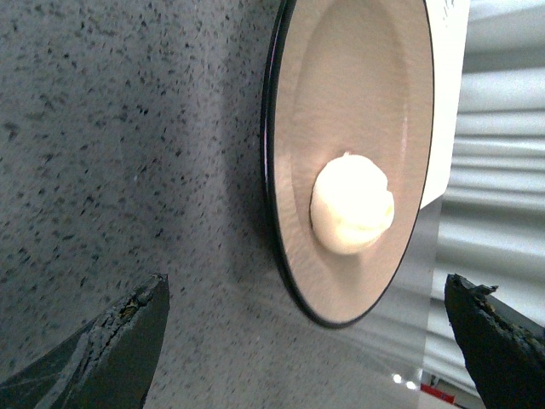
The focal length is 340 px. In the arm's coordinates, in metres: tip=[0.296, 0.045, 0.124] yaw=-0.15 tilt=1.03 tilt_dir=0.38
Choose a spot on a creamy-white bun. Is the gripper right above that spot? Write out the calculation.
Creamy-white bun: at (352, 200)
Spot straight below the gripper: (147, 251)
Gap right in the image: about 0.085 m
Gap up in the image: about 0.021 m
Image right, in the arm's axes = (cos(yaw), sin(yaw)) = (cos(-0.15), sin(-0.15)) = (0.989, -0.149)
Image up, in the arm's axes = (-sin(yaw), cos(yaw)) = (0.149, 0.989)
Move = gap right * image right + gap up * image up = 0.085 * (0.989, -0.149) + 0.021 * (0.149, 0.989) = (0.087, 0.008) m
New position = tip + move = (0.296, 0.045) + (0.087, 0.008) = (0.383, 0.053) m
Distance to move = sqrt(0.087^2 + 0.008^2) = 0.087 m
Lined up (within 0.02 m)? 0.087 >= 0.02, so no
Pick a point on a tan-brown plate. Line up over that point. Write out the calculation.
Tan-brown plate: at (349, 87)
Spot straight below the gripper: (147, 251)
Gap right in the image: about 0.122 m
Gap up in the image: about 0.091 m
Image right, in the arm's axes = (cos(yaw), sin(yaw)) = (cos(-0.15), sin(-0.15)) = (0.989, -0.149)
Image up, in the arm's axes = (-sin(yaw), cos(yaw)) = (0.149, 0.989)
Move = gap right * image right + gap up * image up = 0.122 * (0.989, -0.149) + 0.091 * (0.149, 0.989) = (0.134, 0.072) m
New position = tip + move = (0.296, 0.045) + (0.134, 0.072) = (0.430, 0.117) m
Distance to move = sqrt(0.134^2 + 0.072^2) = 0.152 m
Lined up before the move (within 0.02 m)? 0.152 >= 0.02, so no
